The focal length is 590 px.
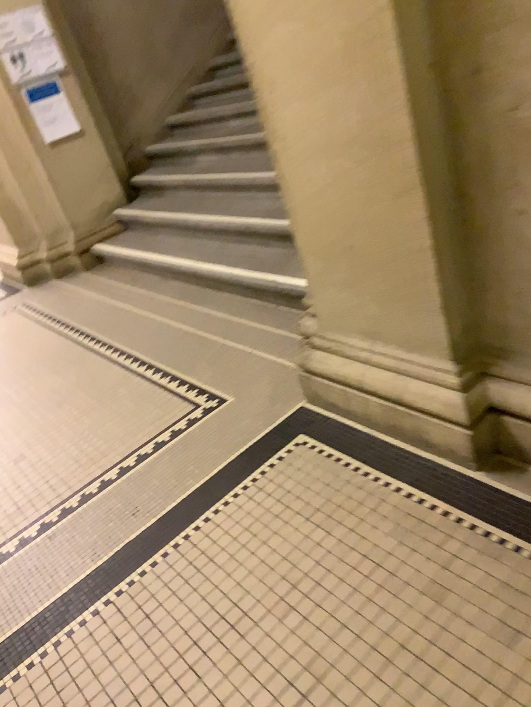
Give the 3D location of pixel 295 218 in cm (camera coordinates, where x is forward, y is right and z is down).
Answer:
(183, 10, -40)

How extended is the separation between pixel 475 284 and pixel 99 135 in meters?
3.90

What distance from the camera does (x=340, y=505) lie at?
168cm

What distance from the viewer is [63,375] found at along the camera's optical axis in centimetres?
299

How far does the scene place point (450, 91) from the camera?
4.37 feet

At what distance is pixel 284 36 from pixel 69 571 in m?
1.62

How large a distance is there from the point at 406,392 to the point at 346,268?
42cm

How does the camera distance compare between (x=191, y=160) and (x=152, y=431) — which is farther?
(x=191, y=160)

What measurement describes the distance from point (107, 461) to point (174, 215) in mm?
2394

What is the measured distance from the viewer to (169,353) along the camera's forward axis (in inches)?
112

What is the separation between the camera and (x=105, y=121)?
4684 millimetres

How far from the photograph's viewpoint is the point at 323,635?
1.34 metres

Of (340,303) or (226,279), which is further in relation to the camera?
(226,279)

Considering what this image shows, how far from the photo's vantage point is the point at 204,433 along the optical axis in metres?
2.18

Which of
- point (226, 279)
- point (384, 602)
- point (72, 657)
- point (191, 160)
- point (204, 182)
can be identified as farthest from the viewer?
point (191, 160)

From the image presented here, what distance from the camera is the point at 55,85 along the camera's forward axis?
14.1 feet

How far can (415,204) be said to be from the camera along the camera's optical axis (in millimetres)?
1445

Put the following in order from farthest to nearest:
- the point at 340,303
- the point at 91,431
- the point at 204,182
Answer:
1. the point at 204,182
2. the point at 91,431
3. the point at 340,303

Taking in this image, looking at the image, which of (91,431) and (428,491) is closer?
(428,491)

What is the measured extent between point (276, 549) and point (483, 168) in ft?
3.64

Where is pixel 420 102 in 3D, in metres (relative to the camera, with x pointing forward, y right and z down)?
(1.31, 0.35, -0.55)

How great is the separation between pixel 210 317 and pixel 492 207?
1902 millimetres

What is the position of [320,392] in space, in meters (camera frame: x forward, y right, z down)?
(2.10, 0.20, 0.17)
